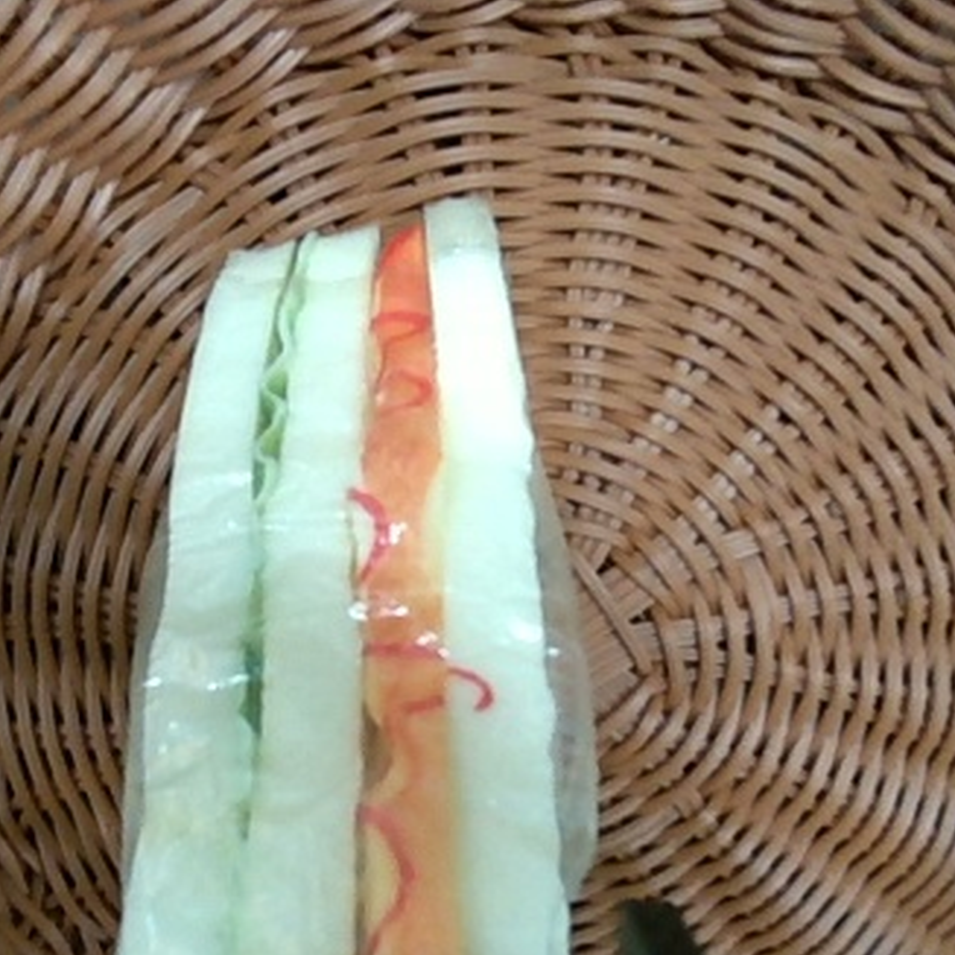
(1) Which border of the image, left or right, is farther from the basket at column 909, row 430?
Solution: left
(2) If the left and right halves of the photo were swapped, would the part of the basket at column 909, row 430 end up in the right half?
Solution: no
